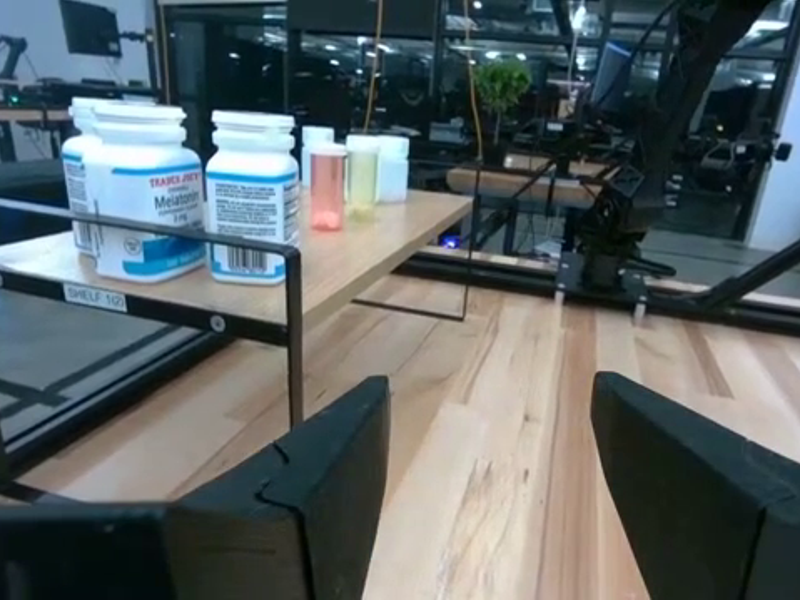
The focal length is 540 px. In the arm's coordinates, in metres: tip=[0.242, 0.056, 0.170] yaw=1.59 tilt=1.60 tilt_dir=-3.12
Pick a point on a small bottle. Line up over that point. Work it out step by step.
Small bottle: pixel (326, 154)
Going straight down, the gripper lands: below the picture
Gap right in the picture: about -0.093 m
Gap up in the picture: about 0.299 m
Picture right, in the arm's axes = (cos(yaw), sin(yaw)) = (cos(1.59), sin(1.59)) = (-0.019, 1.000)
Picture up, in the arm's axes = (-sin(yaw), cos(yaw)) = (-1.000, -0.019)
Move = gap right * picture right + gap up * picture up = -0.093 * (-0.019, 1.000) + 0.299 * (-1.000, -0.019) = (-0.297, -0.099) m
Target = tip + move = (0.242, 0.056) + (-0.297, -0.099) = (-0.055, -0.043) m
Length of the move = sqrt((-0.297)^2 + (-0.099)^2) = 0.313 m
Lined up before moving (within 0.02 m)? 0.313 >= 0.02, so no
